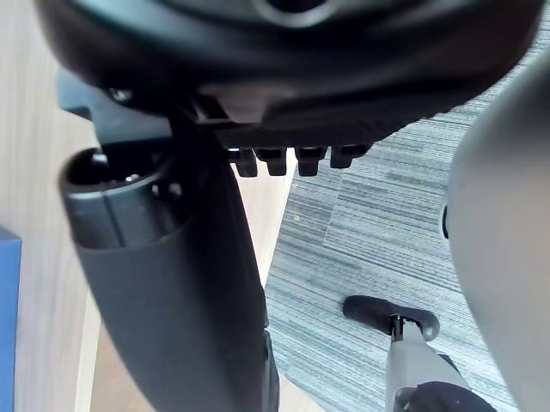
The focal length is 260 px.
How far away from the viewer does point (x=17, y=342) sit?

11.6 inches.

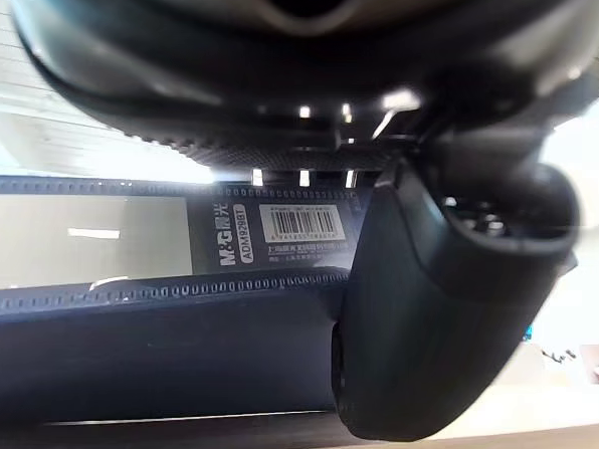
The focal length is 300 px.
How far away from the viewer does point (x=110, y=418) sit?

3.3 inches.

